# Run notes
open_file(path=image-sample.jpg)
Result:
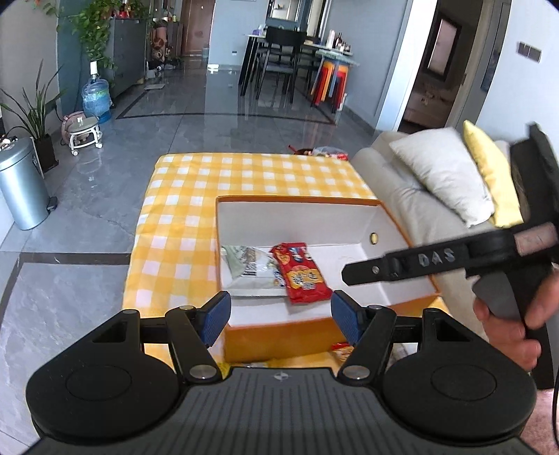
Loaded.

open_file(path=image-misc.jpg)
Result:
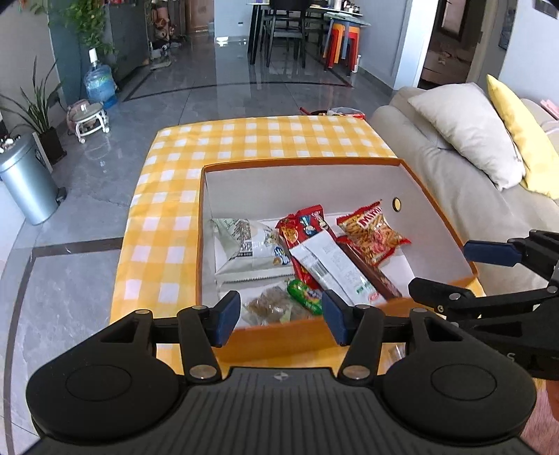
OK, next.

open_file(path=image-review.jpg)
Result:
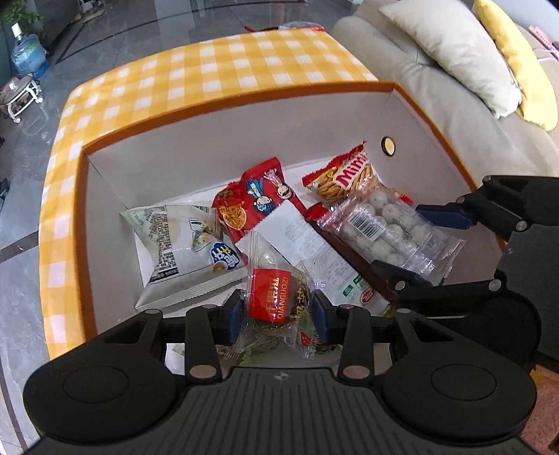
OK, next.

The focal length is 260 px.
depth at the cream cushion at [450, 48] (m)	0.4
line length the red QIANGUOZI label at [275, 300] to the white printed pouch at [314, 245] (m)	0.1
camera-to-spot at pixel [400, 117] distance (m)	0.2
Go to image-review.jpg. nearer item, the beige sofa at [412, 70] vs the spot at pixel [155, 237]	spot at pixel [155, 237]
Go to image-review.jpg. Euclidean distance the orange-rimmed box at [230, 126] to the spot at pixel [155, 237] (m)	0.1
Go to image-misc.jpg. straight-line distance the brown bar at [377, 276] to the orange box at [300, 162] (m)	0.2
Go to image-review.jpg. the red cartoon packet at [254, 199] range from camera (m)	0.2
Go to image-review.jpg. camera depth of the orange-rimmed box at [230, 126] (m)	0.2
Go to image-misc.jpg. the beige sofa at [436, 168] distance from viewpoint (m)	0.6
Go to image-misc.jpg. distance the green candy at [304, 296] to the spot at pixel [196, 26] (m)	5.8
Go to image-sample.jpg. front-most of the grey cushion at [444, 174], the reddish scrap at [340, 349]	reddish scrap
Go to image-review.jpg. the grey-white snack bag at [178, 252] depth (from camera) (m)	0.2
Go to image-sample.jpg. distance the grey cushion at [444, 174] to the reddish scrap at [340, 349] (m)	0.7
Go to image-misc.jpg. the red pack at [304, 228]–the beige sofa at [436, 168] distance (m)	0.5
